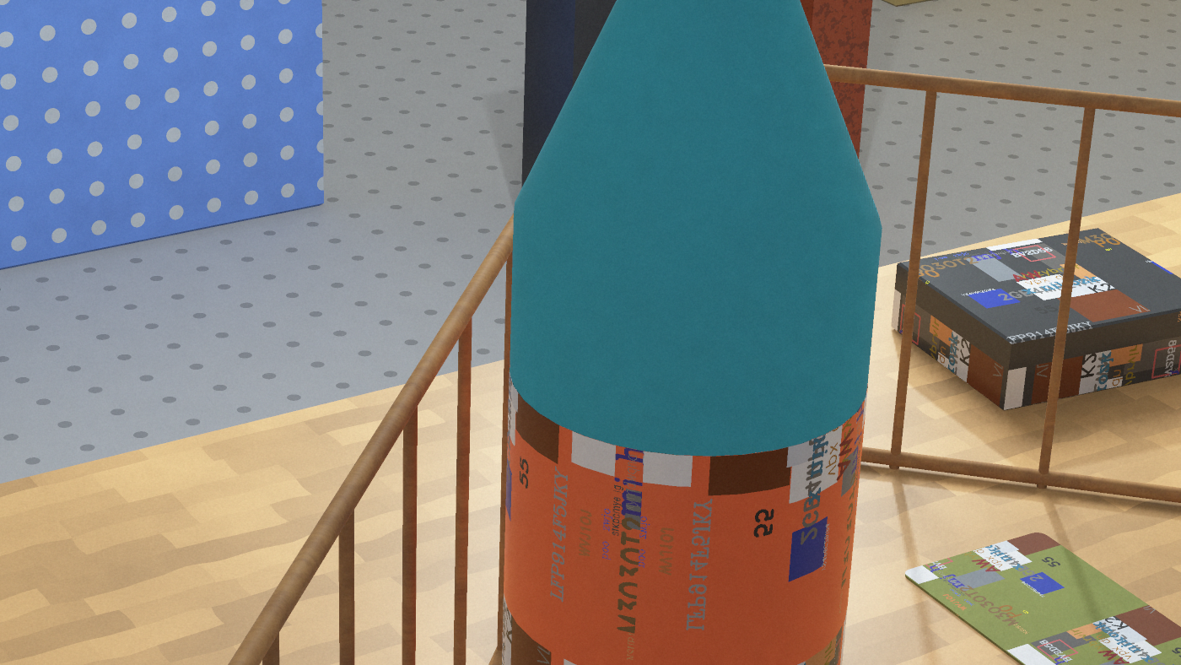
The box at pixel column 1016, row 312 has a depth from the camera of 34 inches.
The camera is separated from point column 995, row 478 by 32 inches.
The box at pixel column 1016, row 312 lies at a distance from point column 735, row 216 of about 16 inches.
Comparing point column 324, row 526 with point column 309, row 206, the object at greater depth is point column 309, row 206.
